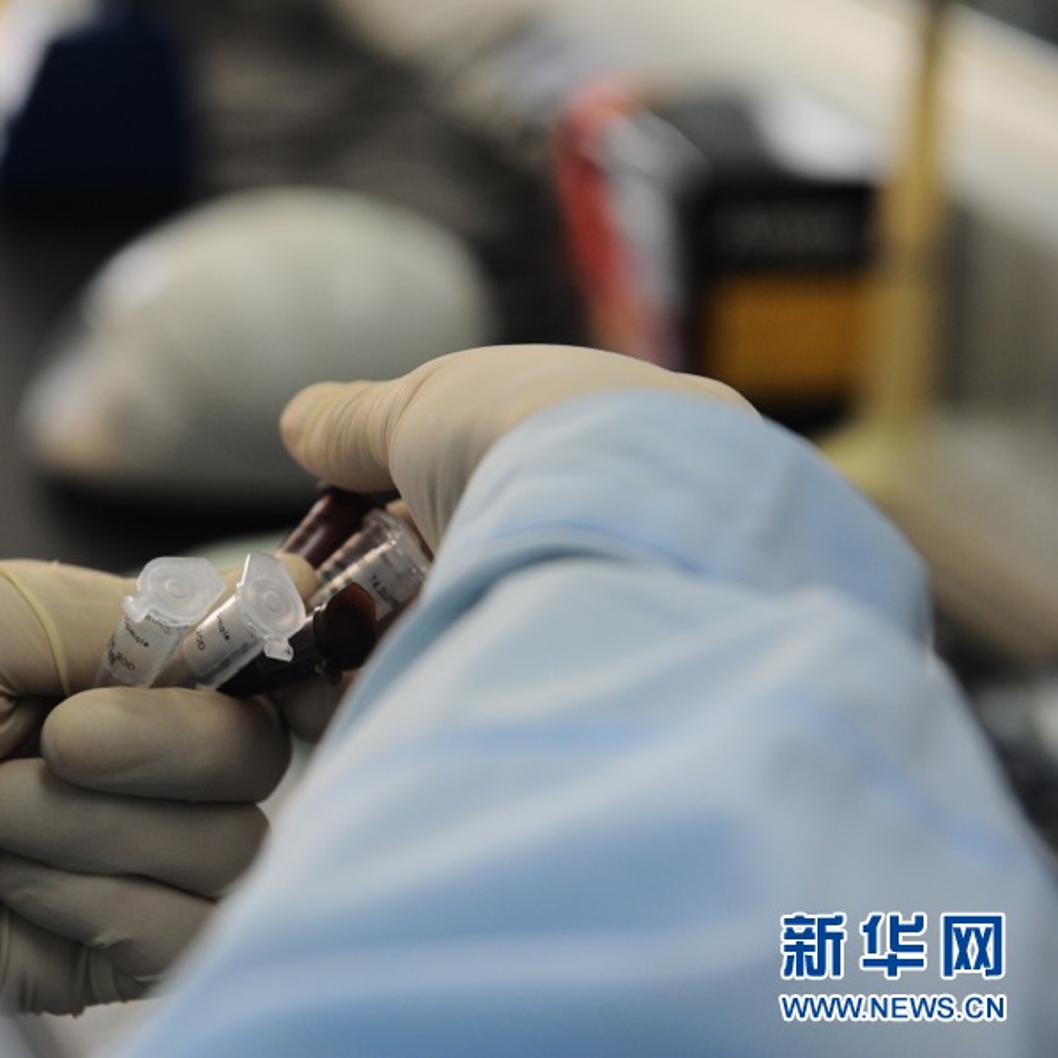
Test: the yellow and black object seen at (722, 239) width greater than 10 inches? No
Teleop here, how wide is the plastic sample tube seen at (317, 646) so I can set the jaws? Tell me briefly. Something like 0.5 inches.
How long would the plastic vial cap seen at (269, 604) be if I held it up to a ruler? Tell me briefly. Maybe 0.8 inches.
